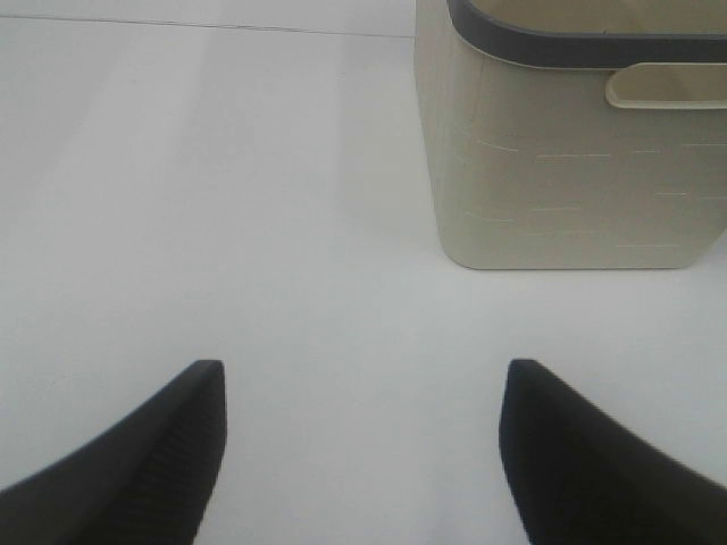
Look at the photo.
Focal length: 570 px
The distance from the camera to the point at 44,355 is 41.3 centimeters.
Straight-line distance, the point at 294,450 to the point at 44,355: 19.7 centimeters.
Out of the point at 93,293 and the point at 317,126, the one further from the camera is the point at 317,126.
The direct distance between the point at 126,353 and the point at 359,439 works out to 18.1 centimeters.
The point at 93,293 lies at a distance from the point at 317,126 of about 27.3 centimeters.
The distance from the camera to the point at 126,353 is 41.5 centimeters.
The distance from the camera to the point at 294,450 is 37.0 centimeters.
